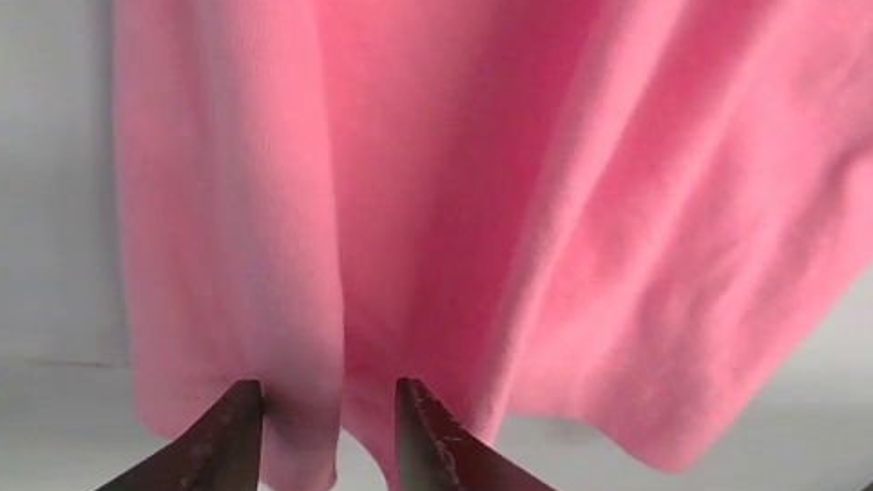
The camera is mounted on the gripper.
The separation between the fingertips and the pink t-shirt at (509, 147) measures 6.3 cm.
